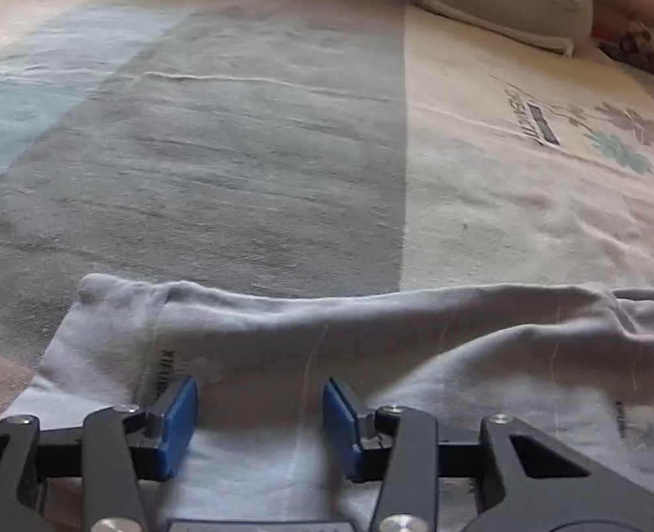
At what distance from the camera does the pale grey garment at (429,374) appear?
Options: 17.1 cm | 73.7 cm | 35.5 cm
17.1 cm

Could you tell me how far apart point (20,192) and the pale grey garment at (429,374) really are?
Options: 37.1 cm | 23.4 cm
23.4 cm

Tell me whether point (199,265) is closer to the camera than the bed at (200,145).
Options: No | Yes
Yes

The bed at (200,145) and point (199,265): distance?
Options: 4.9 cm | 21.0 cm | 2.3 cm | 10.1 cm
10.1 cm

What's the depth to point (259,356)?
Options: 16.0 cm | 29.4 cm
16.0 cm

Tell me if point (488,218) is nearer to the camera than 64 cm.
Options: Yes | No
Yes

